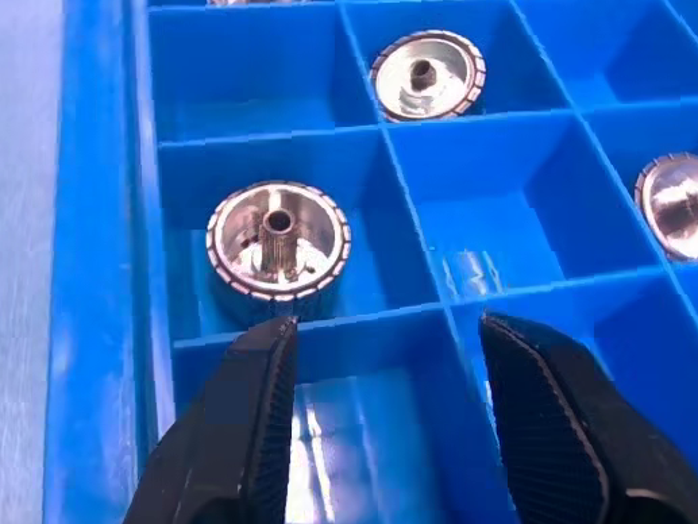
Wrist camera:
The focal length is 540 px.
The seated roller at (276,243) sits 12.7 centimetres from the camera.
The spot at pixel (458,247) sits 16.7 centimetres from the camera.
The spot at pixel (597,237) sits 15.0 centimetres from the camera.
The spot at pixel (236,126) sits 17.5 centimetres from the camera.
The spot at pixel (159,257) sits 10.2 centimetres from the camera.
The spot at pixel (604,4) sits 18.6 centimetres from the camera.
